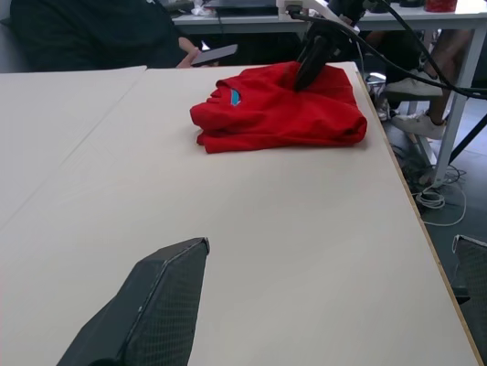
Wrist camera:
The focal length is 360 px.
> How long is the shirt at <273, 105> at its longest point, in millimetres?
About 212 millimetres, I think.
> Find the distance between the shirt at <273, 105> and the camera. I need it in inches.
17.9 inches, roughly.
